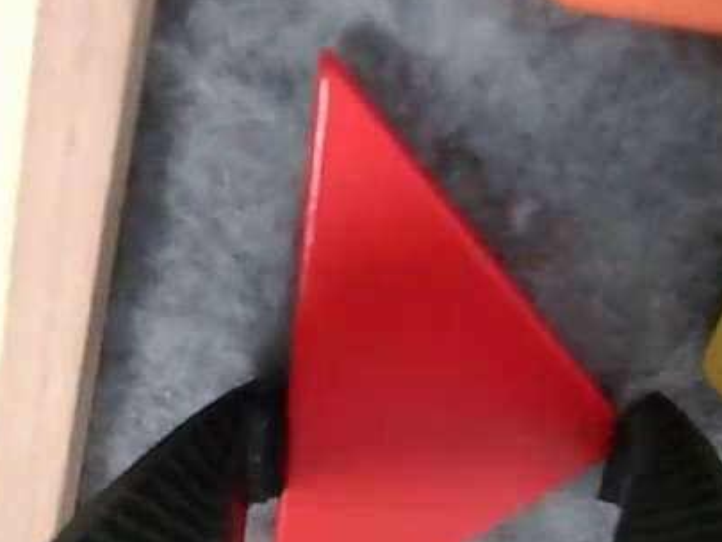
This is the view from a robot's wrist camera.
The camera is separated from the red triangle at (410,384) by 11.1 centimeters.
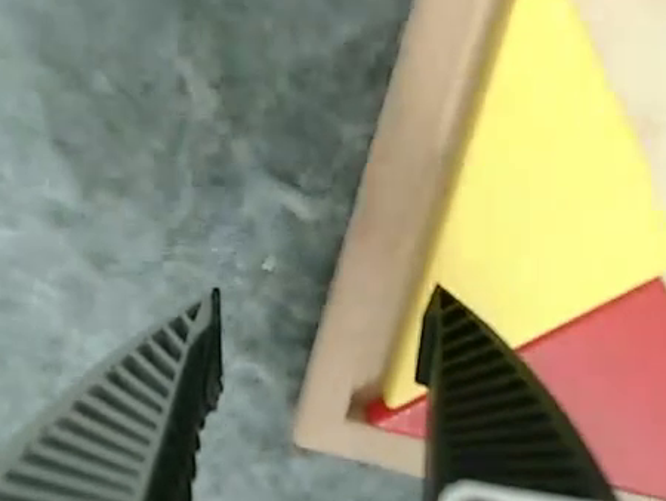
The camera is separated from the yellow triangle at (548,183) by 14.0 centimeters.
